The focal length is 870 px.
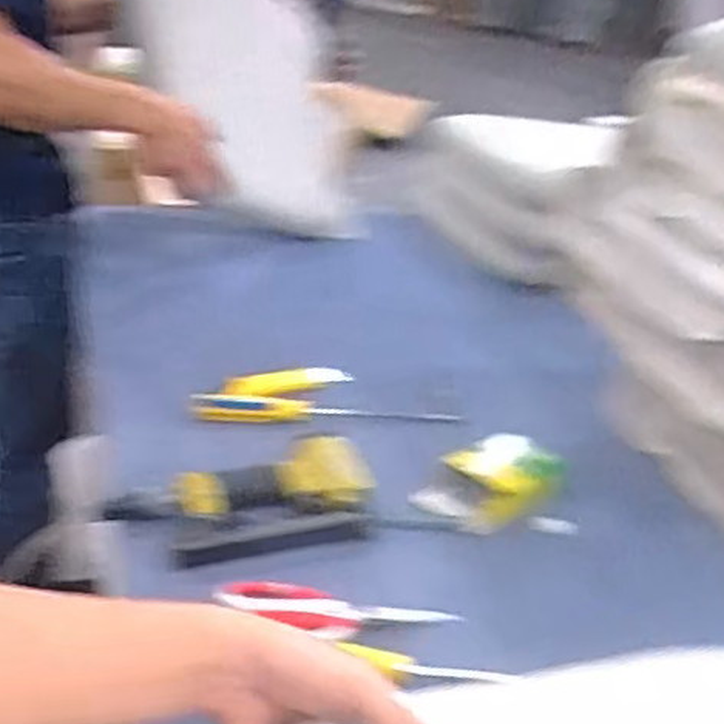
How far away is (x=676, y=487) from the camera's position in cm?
99.6

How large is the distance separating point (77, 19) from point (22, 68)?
68.5cm

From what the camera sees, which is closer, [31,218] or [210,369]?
[31,218]

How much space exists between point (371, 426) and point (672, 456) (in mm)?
355

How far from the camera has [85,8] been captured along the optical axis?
1.58 meters

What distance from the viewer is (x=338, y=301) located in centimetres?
130.9

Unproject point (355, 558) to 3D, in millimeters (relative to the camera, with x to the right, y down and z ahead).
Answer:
(-6, 182, 794)

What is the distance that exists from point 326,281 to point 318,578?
0.62 meters

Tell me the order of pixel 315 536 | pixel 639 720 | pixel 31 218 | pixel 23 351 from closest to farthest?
pixel 639 720
pixel 315 536
pixel 31 218
pixel 23 351

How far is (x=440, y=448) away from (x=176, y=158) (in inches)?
22.47

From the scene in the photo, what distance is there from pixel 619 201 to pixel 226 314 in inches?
24.41

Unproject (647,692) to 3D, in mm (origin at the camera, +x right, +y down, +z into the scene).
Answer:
(184, 213, 556)

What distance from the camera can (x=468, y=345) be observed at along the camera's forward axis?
51.96 inches

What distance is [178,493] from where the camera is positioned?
80.0 cm

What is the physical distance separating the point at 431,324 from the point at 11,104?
65.3 cm

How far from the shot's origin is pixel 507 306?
1.41 metres

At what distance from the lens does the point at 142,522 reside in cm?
79.3

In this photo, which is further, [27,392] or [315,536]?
[27,392]

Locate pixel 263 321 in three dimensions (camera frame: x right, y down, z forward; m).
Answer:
(-0.154, -0.061, 1.343)

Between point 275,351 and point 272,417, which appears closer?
point 272,417

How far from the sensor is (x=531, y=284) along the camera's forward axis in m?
1.46

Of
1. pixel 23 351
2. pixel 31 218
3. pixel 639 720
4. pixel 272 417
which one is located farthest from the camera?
pixel 23 351

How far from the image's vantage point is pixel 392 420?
3.436 feet
